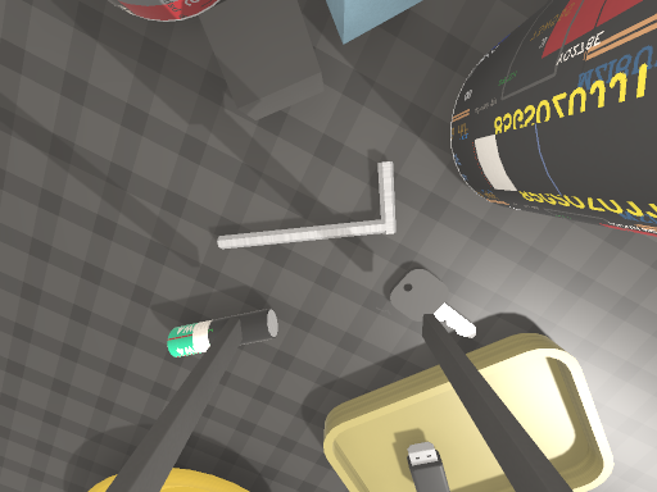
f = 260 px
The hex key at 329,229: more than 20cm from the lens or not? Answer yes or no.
No

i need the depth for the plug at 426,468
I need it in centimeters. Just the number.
14.0

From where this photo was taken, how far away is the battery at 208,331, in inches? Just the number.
4.8

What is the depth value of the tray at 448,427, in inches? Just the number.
5.6

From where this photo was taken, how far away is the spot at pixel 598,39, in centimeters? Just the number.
4.4

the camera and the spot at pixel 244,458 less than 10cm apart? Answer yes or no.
No

